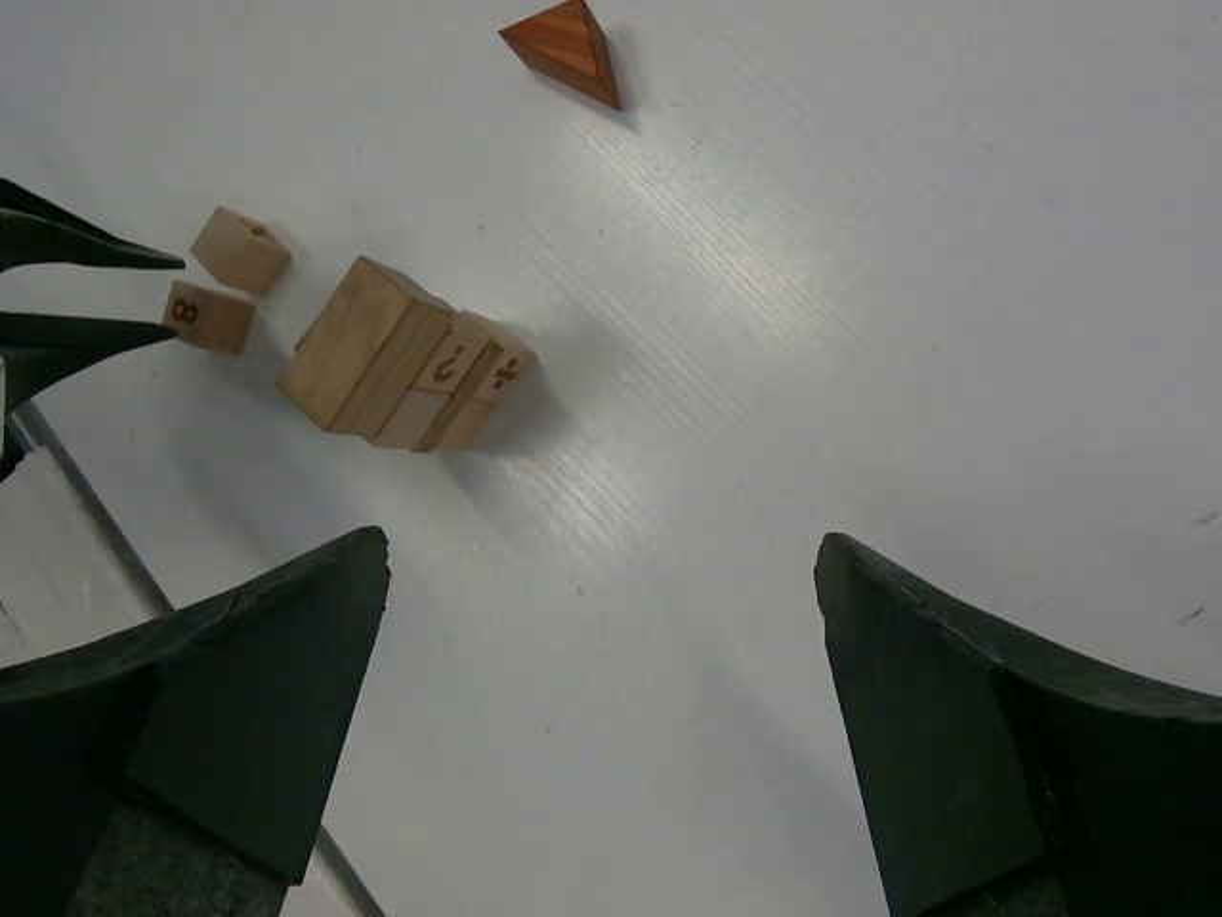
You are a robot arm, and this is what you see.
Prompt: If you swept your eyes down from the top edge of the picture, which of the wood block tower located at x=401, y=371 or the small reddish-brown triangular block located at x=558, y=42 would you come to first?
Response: the small reddish-brown triangular block

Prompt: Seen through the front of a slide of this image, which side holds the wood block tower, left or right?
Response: left

